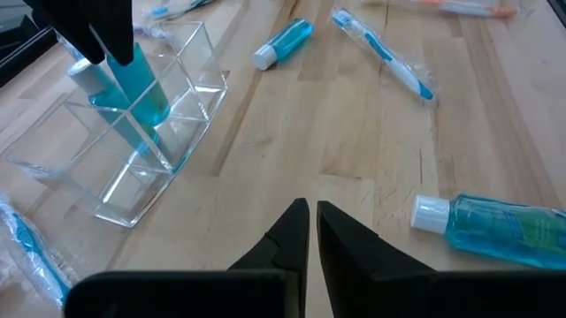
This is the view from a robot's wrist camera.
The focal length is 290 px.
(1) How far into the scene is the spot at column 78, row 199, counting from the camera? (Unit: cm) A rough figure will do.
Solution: 26 centimeters
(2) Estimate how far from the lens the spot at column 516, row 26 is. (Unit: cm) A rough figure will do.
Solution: 32 centimeters
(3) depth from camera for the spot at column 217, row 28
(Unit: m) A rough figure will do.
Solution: 0.43 meters
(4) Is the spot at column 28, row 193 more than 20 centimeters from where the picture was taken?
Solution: yep
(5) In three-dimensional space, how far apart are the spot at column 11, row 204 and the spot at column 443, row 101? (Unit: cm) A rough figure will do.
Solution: 42 centimeters
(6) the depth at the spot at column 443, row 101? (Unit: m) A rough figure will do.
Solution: 0.27 meters
